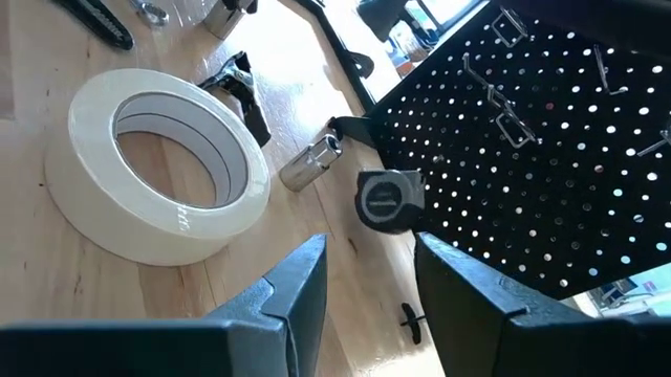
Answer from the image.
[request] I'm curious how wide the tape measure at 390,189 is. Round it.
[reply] A grasp on the tape measure at 390,189 requires a jaw opening of about 7 centimeters.
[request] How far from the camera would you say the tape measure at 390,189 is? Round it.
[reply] In this image, the depth of the tape measure at 390,189 is roughly 33 centimeters.
